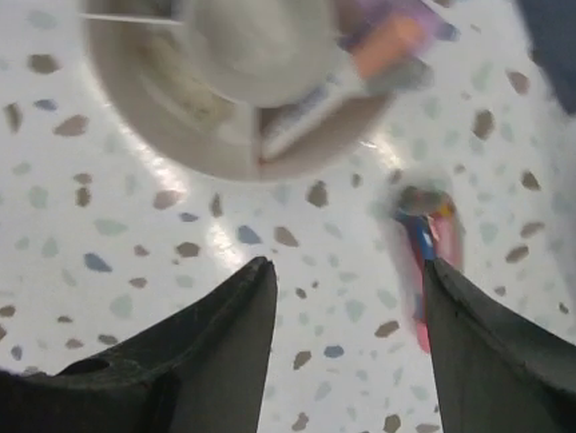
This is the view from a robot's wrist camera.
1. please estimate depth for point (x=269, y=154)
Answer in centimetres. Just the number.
27.5
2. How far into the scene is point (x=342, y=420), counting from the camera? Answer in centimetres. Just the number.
44.5
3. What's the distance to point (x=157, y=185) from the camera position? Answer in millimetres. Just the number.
356
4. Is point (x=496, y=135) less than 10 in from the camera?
no
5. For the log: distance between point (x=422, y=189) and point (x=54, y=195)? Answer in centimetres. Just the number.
24.6
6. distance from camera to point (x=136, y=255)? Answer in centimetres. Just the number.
37.4
